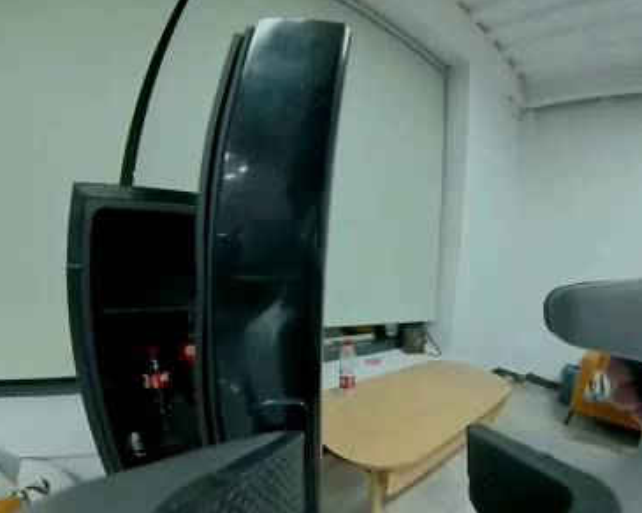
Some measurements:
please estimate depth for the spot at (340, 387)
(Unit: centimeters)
94.4 cm
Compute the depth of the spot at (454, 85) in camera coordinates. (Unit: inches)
67.0 in
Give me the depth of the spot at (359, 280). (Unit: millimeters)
1410 mm
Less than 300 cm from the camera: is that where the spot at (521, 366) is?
yes
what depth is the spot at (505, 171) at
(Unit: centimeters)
187.3 cm
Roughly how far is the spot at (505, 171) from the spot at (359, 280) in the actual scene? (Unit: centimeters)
164.3 cm
